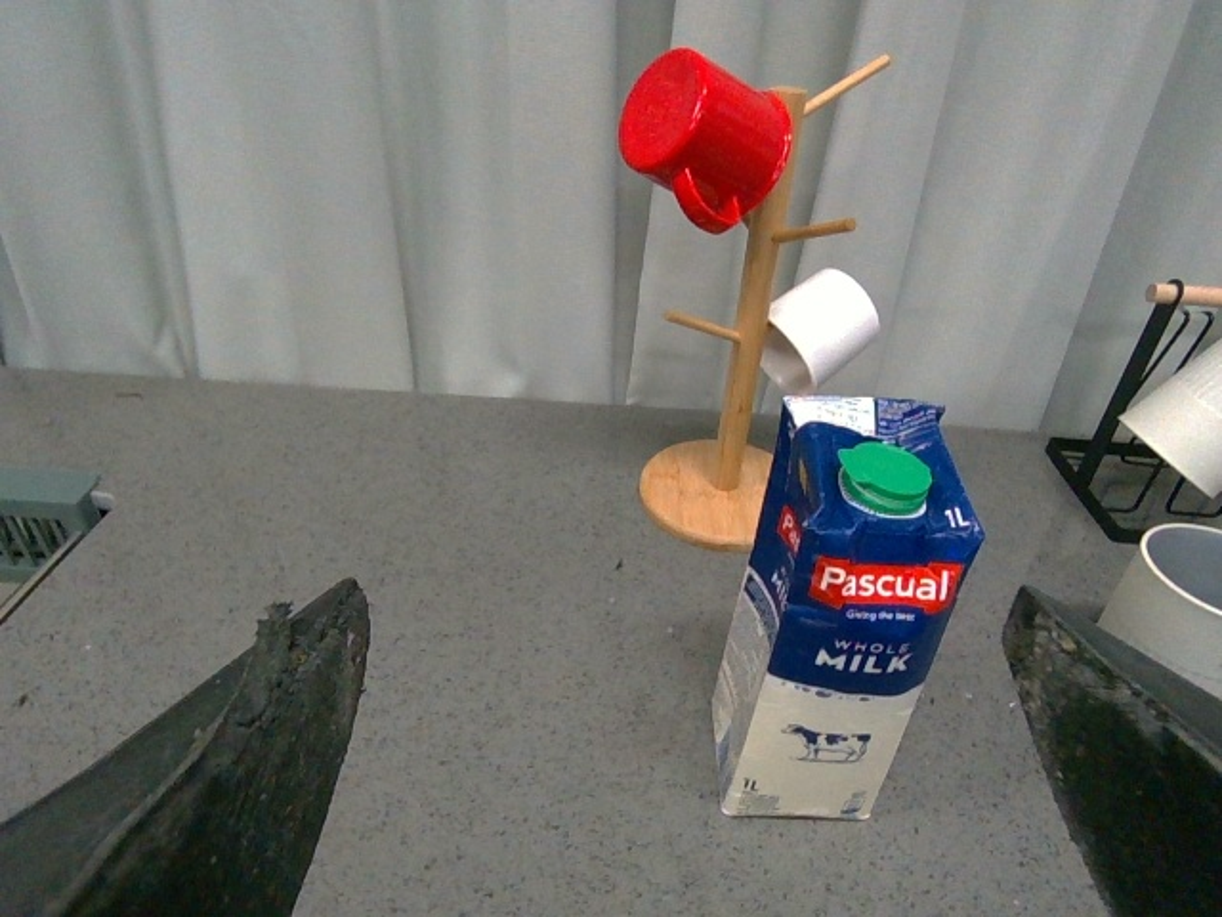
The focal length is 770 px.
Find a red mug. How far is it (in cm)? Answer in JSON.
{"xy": [703, 117], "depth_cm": 38.3}
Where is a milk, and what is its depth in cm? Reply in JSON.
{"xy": [850, 631], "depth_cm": 28.3}
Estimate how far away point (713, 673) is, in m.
0.451
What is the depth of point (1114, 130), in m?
0.573
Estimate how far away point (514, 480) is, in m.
0.603
